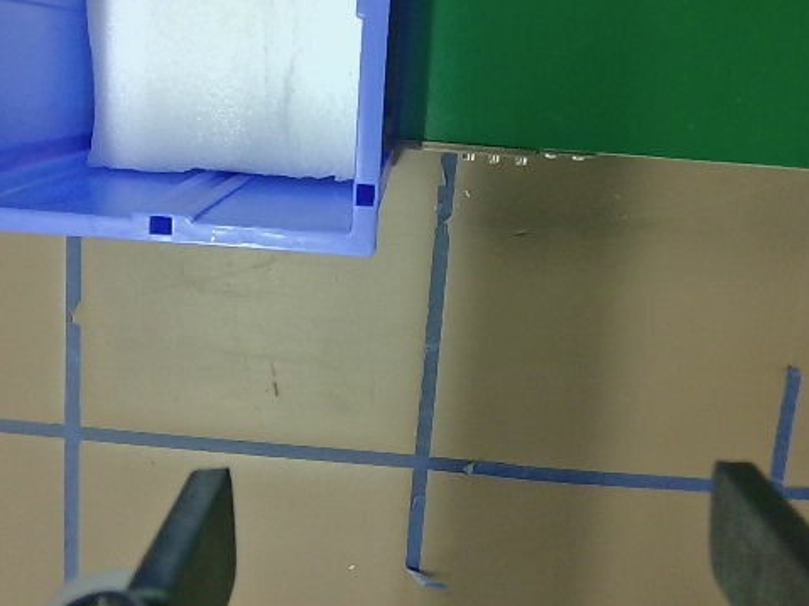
Give the distance from the end effector fingertips to the blue bin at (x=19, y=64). [centimeters] Answer in JSON.
Answer:
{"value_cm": 34.0}
